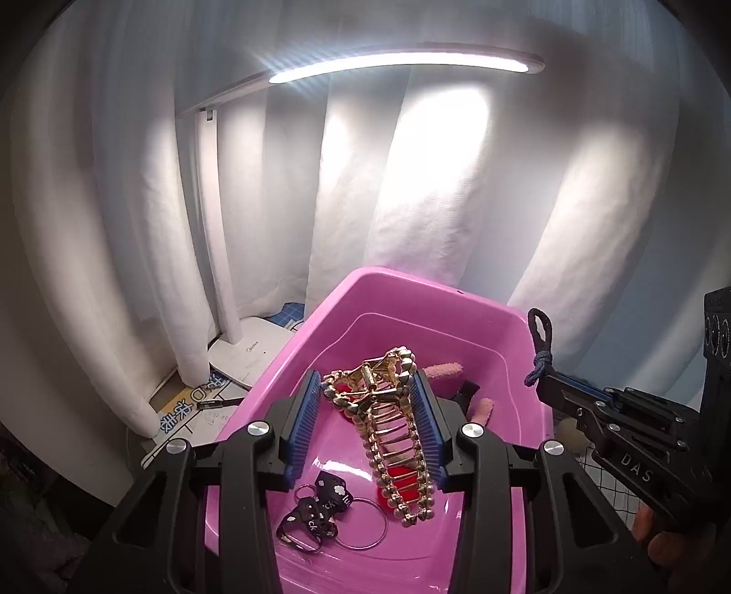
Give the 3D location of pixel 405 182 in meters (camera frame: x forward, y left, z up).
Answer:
(0.297, -0.047, 0.140)

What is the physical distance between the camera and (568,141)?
224 millimetres

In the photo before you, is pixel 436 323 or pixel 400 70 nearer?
pixel 400 70

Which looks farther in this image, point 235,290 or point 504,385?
point 235,290

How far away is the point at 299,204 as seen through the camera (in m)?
0.439

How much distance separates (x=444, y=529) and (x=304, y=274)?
49.9 centimetres

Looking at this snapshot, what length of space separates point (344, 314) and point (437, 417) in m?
0.262

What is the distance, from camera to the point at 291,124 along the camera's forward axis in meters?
0.340

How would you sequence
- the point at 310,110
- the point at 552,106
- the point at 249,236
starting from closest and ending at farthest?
the point at 552,106, the point at 310,110, the point at 249,236

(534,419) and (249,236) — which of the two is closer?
(534,419)

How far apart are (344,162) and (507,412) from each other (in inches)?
14.55

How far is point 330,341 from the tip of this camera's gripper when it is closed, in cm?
19.5

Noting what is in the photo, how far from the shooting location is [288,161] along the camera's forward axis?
0.381 m

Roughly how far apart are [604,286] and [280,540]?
46.1 centimetres

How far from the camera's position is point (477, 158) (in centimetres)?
24.5

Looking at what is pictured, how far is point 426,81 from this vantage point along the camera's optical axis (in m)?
0.219

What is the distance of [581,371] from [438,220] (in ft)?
1.182

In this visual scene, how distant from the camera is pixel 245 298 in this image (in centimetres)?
44.7

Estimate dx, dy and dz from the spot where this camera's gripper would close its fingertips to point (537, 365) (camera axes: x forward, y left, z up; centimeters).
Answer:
(2.8, -11.5, -0.5)

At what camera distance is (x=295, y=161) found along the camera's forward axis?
0.384 meters

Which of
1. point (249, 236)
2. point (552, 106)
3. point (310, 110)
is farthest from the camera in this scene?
point (249, 236)

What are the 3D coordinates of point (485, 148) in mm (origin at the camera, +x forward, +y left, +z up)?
(237, -125, 162)

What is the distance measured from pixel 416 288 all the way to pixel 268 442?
0.990 feet

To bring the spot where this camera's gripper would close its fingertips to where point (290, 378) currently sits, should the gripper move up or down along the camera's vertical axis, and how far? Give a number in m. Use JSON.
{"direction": "down", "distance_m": 0.033}

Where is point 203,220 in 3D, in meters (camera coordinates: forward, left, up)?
(0.309, 0.209, 0.110)

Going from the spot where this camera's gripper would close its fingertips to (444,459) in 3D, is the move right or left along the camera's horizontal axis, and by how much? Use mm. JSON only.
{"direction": "right", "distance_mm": 24}

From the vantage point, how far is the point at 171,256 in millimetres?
267
